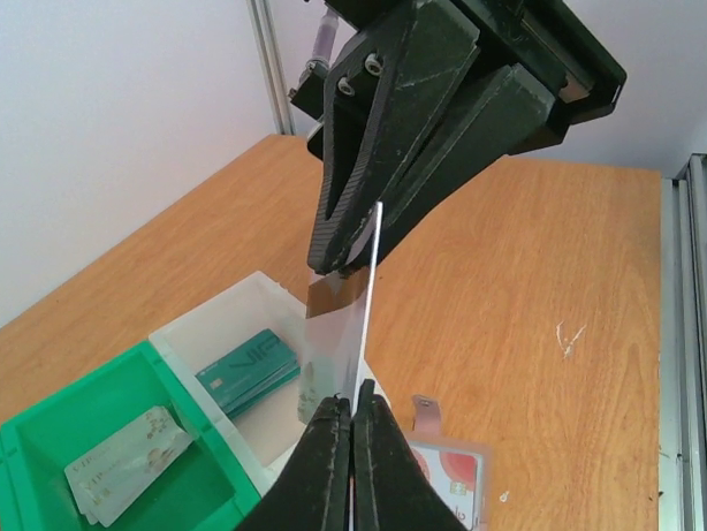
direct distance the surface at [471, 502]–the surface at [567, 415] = 4.5 in
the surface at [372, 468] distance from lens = 2.6 in
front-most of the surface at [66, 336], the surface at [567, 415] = The surface at [567, 415]
